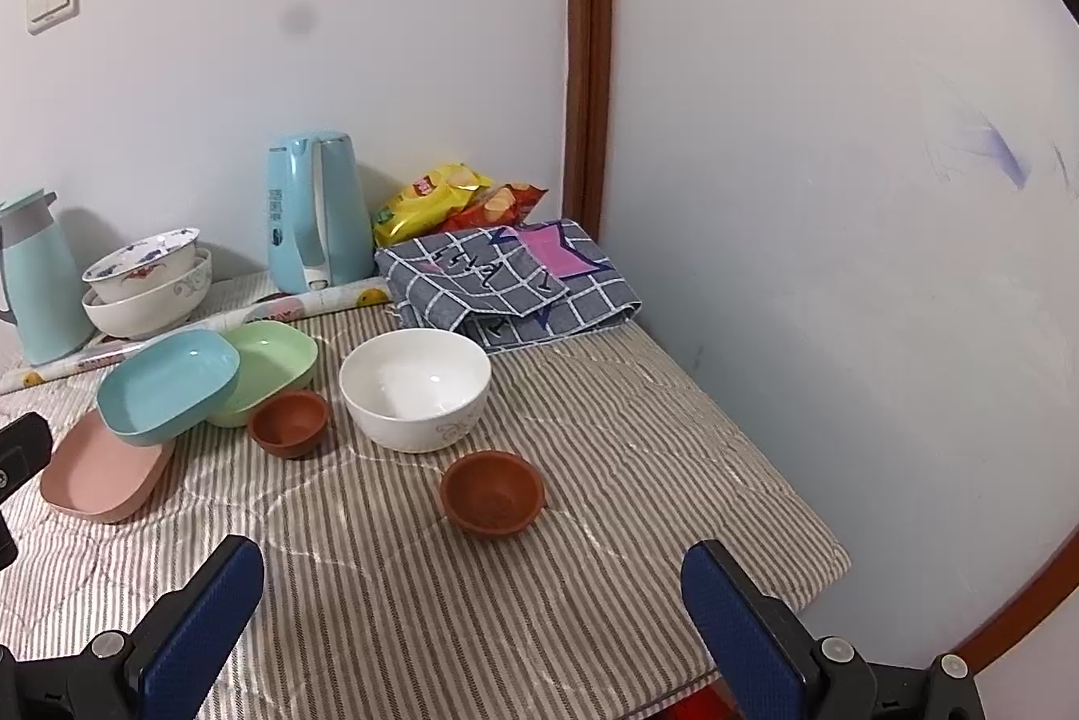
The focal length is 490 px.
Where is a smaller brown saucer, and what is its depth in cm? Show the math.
Position in the image: (492, 491)
Edges: (440, 494), (545, 494)
Apparent span = 545 − 440 = 105 px
Actual span ≈ 7.2 cm
Depth = focal length × actual span / apparent span = 490 × 7.2 / 105 = 33.6 cm
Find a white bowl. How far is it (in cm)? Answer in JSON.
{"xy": [412, 387], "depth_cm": 43.5}
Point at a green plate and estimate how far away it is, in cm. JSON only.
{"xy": [279, 358], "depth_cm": 50.3}
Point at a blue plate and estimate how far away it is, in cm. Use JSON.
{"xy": [172, 383], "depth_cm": 41.5}
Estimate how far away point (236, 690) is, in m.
0.239
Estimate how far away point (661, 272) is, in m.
0.667
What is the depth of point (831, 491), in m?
0.432
